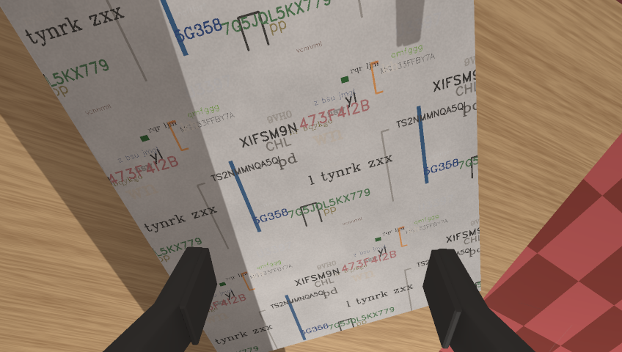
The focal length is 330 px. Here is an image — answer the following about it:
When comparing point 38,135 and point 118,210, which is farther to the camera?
point 118,210

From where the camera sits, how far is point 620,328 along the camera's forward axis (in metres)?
0.28

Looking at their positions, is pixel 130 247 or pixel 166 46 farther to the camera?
pixel 130 247

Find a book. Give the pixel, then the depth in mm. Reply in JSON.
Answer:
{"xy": [279, 145], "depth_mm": 137}

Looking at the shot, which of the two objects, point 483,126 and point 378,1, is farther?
point 483,126

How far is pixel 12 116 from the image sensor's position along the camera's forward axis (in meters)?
0.15

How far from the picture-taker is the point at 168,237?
0.15m

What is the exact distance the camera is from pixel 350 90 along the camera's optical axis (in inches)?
5.12

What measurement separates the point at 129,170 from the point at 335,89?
88 mm

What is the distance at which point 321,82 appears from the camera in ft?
0.42

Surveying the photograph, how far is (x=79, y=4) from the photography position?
10.7cm

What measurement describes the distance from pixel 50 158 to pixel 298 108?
0.403 feet

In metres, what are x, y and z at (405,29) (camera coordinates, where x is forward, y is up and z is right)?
(0.123, 0.054, 0.034)

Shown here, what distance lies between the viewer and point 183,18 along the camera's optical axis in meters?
0.11

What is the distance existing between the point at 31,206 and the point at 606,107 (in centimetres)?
30.6

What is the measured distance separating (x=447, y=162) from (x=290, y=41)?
0.282ft

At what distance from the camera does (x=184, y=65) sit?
0.390 ft

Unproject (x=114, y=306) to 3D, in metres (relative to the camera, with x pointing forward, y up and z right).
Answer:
(0.203, -0.079, -0.119)
